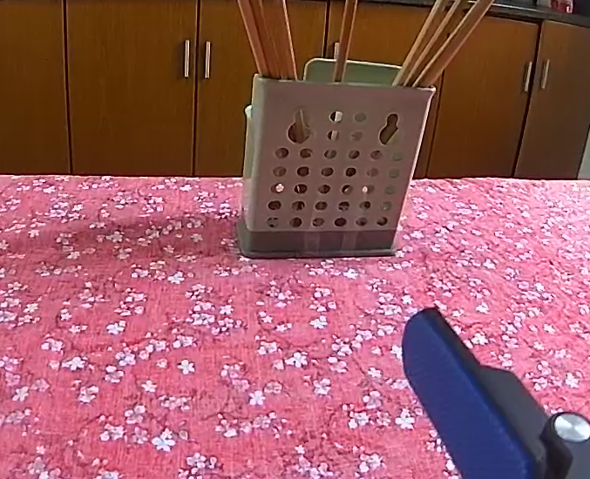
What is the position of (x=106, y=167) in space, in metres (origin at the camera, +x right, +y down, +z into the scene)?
(-0.553, -0.209, 1.503)

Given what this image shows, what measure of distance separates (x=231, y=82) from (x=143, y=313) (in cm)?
123.9

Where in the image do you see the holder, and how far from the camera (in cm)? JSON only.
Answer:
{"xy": [332, 168], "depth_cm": 38.2}

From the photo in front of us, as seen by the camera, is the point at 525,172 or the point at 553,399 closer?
the point at 553,399

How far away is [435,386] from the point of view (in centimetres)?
10.3

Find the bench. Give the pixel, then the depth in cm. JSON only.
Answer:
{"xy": [101, 316], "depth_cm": 31.7}

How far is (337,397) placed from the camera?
0.289 m

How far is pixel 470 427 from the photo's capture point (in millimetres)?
88

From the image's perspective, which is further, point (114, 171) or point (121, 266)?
point (114, 171)

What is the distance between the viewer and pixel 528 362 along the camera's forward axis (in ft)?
1.077

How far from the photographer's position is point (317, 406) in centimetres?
28.2

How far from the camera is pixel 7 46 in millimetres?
1247

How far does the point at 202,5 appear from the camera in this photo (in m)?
1.333

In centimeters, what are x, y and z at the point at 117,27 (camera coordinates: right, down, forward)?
(-46.8, -57.1, 130.4)

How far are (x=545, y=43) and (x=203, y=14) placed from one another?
1167 mm

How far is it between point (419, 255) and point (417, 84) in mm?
143

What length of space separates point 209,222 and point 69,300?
0.145m

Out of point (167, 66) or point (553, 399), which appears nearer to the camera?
point (553, 399)

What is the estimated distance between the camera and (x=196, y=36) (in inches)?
54.02
